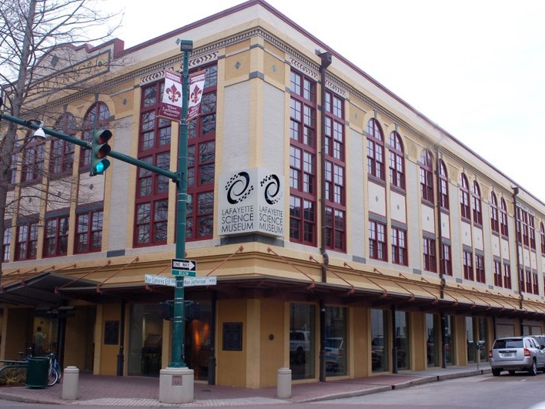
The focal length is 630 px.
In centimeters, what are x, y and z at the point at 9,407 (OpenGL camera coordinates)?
(-632, -487, -1516)

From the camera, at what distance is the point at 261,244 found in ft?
69.1

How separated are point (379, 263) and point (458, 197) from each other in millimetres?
12107

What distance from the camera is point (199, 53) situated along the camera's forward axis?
2460 cm

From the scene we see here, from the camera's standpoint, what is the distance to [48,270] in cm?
2783

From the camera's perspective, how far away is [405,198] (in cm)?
3169

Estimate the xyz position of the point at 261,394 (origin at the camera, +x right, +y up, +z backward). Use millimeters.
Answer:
(-336, -5740, -18927)

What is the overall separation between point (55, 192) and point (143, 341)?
28.5ft

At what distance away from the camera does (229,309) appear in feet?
70.8

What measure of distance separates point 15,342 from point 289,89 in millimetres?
18244

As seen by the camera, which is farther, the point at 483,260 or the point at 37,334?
the point at 483,260

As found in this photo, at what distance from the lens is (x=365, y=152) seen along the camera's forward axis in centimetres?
2851

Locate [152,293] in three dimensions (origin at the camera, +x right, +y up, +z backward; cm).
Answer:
(-451, -334, -2368)

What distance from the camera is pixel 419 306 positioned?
30461 millimetres

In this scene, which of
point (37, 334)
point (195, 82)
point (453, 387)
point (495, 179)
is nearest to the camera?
point (195, 82)

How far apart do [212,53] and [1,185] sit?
29.7 feet

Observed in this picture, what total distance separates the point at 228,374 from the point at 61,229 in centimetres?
1197

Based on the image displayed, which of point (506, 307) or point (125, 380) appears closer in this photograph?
point (125, 380)

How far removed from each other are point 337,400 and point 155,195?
432 inches

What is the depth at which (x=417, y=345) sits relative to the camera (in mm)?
30883

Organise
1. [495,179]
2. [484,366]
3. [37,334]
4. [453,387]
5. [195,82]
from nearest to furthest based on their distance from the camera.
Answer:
1. [195,82]
2. [453,387]
3. [37,334]
4. [484,366]
5. [495,179]

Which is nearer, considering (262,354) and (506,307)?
(262,354)

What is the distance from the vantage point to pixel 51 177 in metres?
23.7
